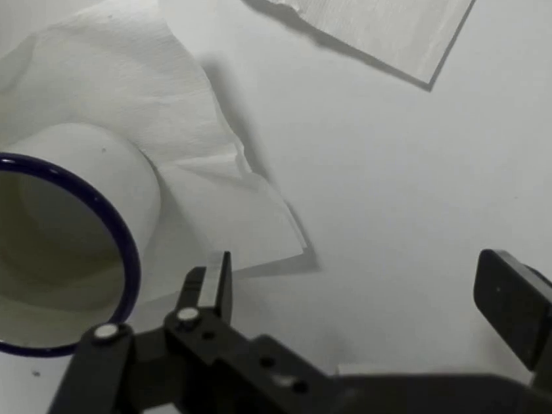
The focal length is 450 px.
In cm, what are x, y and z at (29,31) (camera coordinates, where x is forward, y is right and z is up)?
(21.4, -11.8, 8.5)

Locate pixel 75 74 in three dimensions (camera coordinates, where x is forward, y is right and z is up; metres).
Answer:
(0.218, -0.098, 0.065)

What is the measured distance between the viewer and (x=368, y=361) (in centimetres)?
30.5

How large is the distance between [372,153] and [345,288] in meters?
0.088

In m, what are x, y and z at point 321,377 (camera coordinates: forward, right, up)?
(0.085, 0.008, -0.032)

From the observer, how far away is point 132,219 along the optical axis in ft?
0.635

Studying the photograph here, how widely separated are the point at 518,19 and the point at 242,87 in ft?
0.451

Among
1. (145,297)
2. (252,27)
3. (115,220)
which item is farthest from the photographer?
(145,297)

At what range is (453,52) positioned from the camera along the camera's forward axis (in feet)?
0.744

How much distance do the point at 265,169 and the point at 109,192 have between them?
0.304ft

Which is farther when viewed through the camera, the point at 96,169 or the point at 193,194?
the point at 193,194

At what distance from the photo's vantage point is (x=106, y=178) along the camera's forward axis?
0.186 meters

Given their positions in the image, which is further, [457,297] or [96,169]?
[457,297]

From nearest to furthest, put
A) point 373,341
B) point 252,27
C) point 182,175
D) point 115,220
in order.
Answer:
point 115,220, point 252,27, point 182,175, point 373,341

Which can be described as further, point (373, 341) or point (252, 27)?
point (373, 341)

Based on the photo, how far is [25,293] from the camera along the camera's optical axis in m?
0.214

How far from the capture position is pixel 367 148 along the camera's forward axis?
0.803 ft

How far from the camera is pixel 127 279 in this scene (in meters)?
0.178

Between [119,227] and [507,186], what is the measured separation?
210mm

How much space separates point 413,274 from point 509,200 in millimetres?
69

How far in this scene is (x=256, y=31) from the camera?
218mm

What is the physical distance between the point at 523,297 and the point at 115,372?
113 millimetres

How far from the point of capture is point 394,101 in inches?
9.26
